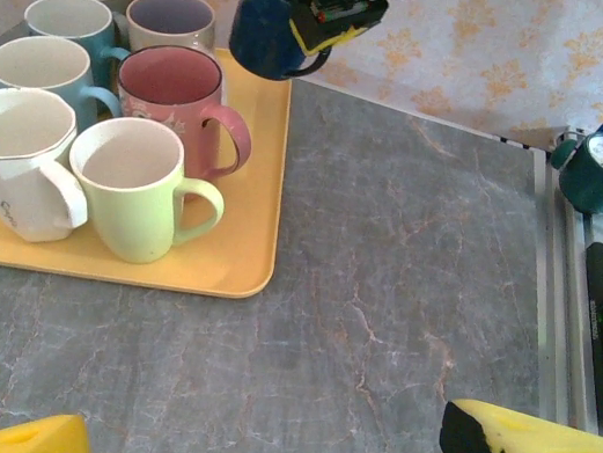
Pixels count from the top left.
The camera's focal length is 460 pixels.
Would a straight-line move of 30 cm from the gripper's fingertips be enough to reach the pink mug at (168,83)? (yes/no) no
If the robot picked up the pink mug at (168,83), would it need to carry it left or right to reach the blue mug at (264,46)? right
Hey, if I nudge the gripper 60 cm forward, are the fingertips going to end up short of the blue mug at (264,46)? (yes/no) no
